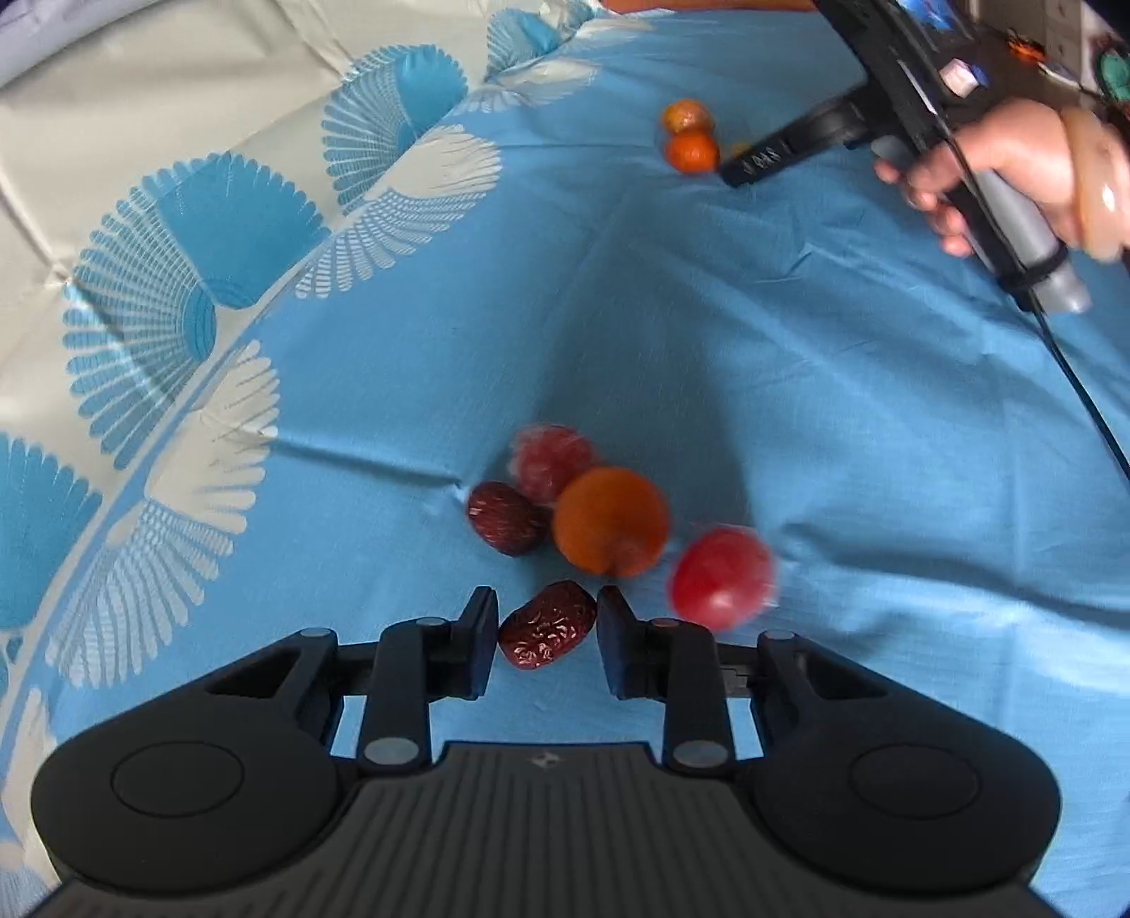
To reach the blue cloth near (778, 354) from the image centre, should the gripper move away from or towards the image's right edge?
a. away from
b. towards
=> b. towards
Would nudging the red round fruit near (721, 576) rightward in the camera's view give it more room from the dark red date near (502, 519)?
a. no
b. yes
=> b. yes
Tallying items from right to left across the image, does the dark red date near (502, 519) get tallied before the red round fruit near (721, 576)?
a. no
b. yes
=> a. no
Cutting the print down the middle and keeping only the left piece, would you still have most of the blue cloth near (778, 354)?
a. yes
b. no
=> b. no
